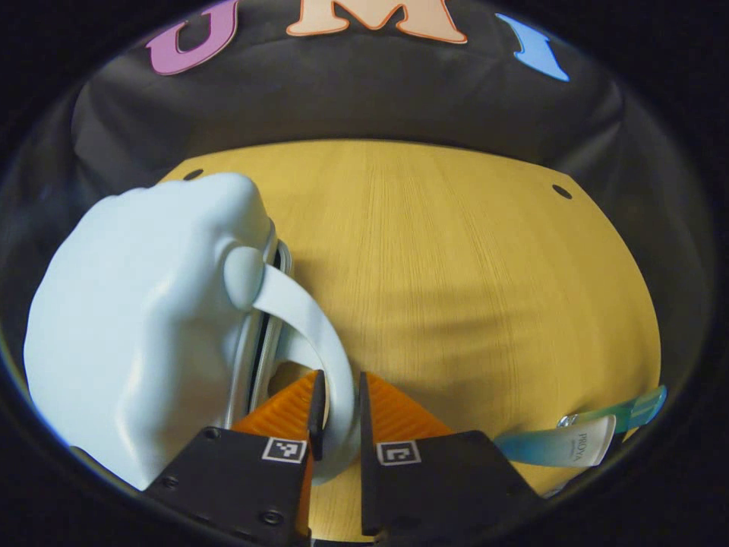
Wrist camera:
Operator: How much distance separates the camera from the spot at (444,175) in millimeters? Leave out the unit.
Robot: 374
Operator: I'd like to know the distance between the spot at (418,276) and the spot at (360,241). (in millimeters) Leave out the unit.
Robot: 80
Operator: closest to cam between the spot at (531,286) and the spot at (412,365)?
Robot: spot at (412,365)
